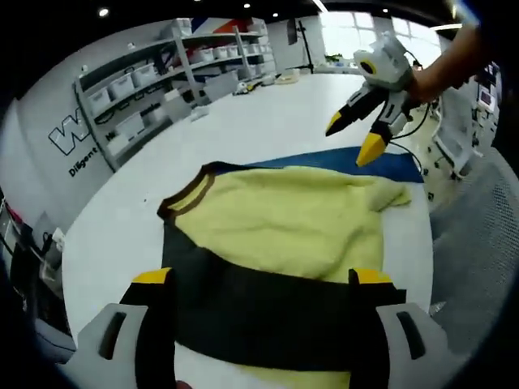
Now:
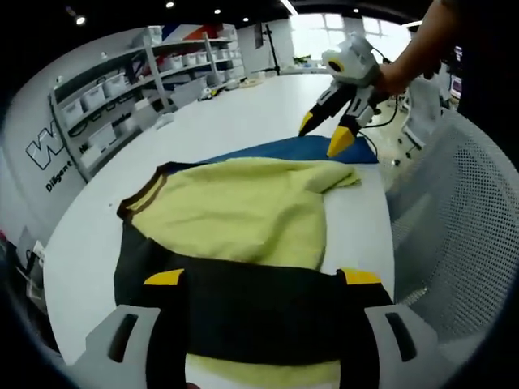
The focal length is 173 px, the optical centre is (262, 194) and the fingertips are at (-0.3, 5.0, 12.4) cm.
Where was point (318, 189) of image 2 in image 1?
[376, 207]
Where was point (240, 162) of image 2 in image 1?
[300, 171]
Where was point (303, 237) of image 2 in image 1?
[367, 258]
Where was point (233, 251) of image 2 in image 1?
[303, 268]
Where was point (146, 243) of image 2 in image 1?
[199, 252]
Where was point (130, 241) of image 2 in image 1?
[177, 247]
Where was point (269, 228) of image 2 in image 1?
[339, 247]
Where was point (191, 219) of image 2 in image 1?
[248, 227]
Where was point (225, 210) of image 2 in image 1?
[286, 221]
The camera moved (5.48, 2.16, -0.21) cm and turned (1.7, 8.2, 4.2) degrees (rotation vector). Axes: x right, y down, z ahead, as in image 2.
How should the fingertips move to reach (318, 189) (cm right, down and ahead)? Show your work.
Same point in image 1: (376, 207)
Lens distortion: too large to triangulate
Depth ≈ 22.2 cm
Right of the camera ≈ 7.4 cm
Down from the camera ≈ -0.7 cm
From the fingertips = (right, down, depth) − fingertips = (7.4, -0.7, 22.2) − (-0.3, 5.0, 12.4) = (7.7, -5.7, 9.8) cm
Between the fingers? no
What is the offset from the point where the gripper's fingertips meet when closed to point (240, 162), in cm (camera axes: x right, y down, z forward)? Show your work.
Same point in image 1: (300, 171)
Lens distortion: small
With the camera's turn undone = (300, 171) rotated by (-1.7, -8.2, -4.2) degrees = (273, 175)
Parallax in x = 273 − 240 = 33 px
Pixels from centre = 273 − 262 = 11 px
Depth = (focal length × move right − pixels from centre × move ahead) ÷ parallax = (173 × 5.48 − 11 × (-0.21)) ÷ 33 = (948.04 − (-2.31)) ÷ 33 = 950.35 ÷ 33 = 28.8 cm
Right of the camera ≈ -3.8 cm
Down from the camera ≈ -5.4 cm
From the fingertips = (right, down, depth) − fingertips = (-3.8, -5.4, 28.8) − (-0.3, 5.0, 12.4) = (-3.5, -10.4, 16.4) cm
Between the fingers? no
